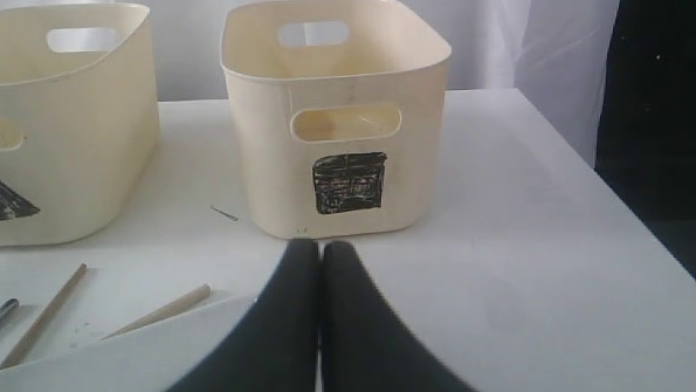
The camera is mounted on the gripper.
Operator: How far to the side of the end effector does the triangle bin near (x=53, y=137) lie?
Robot: 0.189 m left
Operator: My fingers vs the square bin near (x=339, y=102): how far apart, left to right?
Robot: 0.017 m right
Operator: Determine the axial distance between the fingertips and the triangle bin near (x=53, y=137).
Robot: 0.291 m
Operator: If the end effector travels 0.2 m straight along where it's pointed, does it stop short of the square bin near (x=339, y=102)? (yes/no)
Robot: yes
